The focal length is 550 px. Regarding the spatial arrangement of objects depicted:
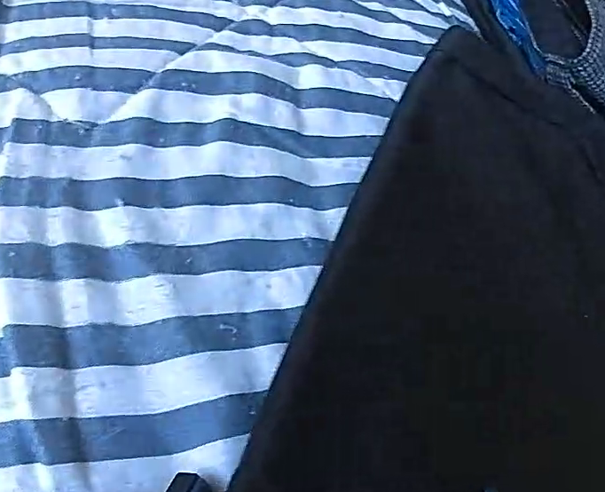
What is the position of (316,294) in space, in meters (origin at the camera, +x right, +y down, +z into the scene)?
(0.003, 0.012, 0.140)

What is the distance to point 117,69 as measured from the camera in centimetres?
17.1

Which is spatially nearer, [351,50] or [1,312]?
[1,312]

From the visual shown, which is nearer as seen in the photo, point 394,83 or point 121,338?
point 121,338

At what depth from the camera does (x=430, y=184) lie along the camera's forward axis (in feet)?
0.570

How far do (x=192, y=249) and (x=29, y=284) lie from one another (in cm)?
4.3

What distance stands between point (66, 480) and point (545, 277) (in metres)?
0.156

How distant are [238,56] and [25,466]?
0.152m

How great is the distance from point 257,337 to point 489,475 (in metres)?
0.070

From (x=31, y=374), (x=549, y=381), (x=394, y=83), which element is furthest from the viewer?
(x=394, y=83)

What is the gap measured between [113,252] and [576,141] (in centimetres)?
19.9

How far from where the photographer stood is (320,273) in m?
0.144

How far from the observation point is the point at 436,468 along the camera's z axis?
124mm

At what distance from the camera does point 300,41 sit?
0.710 ft

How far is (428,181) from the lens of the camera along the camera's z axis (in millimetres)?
174

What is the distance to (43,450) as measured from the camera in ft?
0.341

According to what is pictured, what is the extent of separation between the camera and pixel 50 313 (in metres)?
0.121

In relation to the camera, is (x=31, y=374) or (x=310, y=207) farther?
(x=310, y=207)

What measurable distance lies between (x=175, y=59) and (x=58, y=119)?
0.163ft

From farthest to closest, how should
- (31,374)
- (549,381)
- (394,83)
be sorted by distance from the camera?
(394,83) > (549,381) > (31,374)

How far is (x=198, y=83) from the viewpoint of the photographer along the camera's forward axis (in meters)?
0.178

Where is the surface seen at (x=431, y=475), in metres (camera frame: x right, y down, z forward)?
(0.031, 0.055, 0.123)

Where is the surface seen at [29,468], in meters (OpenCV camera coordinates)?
(-0.059, 0.044, 0.101)
